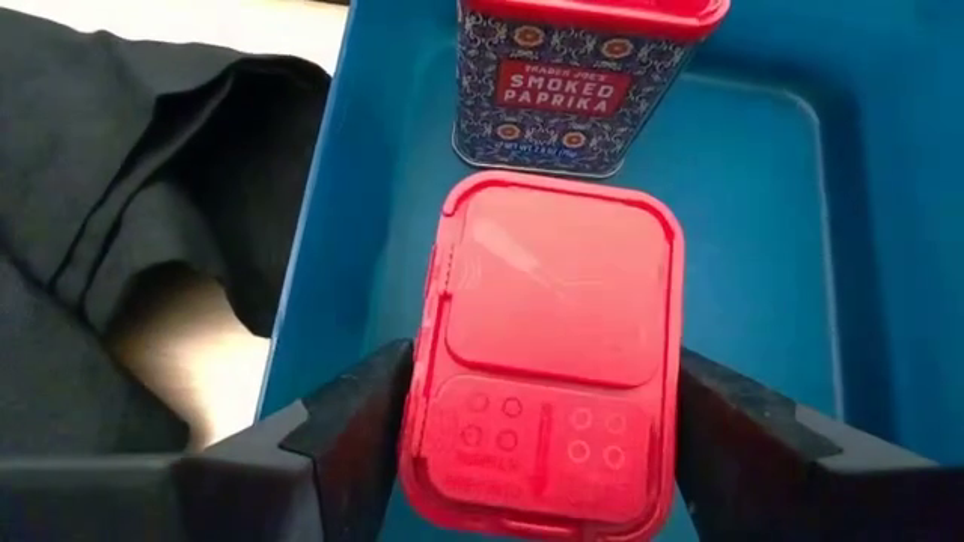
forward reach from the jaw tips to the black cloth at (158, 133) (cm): 5
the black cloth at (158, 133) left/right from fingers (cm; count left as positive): 11
